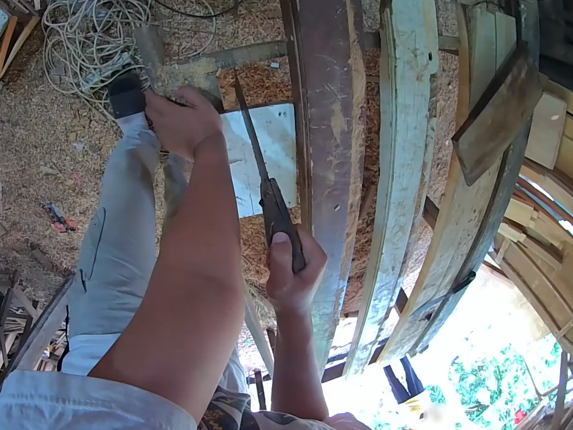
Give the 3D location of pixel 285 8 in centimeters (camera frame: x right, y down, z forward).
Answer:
(1.4, -30.5, 34.3)

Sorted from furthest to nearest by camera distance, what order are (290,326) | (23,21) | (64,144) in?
(64,144), (23,21), (290,326)

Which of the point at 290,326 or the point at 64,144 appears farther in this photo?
the point at 64,144

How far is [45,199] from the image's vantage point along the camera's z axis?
3.111ft

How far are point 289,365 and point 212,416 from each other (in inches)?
6.46

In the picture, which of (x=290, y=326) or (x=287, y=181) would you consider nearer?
(x=290, y=326)

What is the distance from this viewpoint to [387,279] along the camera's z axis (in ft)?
2.83

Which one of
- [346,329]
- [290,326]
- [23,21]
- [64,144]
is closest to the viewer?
[290,326]

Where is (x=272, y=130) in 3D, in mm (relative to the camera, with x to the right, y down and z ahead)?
(-22, -146, 480)

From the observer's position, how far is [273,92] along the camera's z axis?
34.45 inches

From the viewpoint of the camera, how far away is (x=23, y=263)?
3.621 ft

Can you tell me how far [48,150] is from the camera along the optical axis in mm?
827

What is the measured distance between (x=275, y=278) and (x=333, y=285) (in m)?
0.49

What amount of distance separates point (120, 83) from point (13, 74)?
48.0 cm

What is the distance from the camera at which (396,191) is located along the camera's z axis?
644 mm

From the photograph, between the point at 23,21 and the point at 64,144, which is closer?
the point at 23,21

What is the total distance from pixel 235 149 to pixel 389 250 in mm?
525

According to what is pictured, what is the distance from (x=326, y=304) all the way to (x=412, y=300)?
1.570 feet

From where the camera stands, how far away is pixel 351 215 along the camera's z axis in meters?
0.62

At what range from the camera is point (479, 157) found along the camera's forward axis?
0.61 meters

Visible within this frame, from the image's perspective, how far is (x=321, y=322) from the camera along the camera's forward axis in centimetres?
88.9

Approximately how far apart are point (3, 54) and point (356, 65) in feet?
3.47

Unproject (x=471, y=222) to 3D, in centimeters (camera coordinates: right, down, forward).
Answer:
(65.9, 3.0, 84.8)
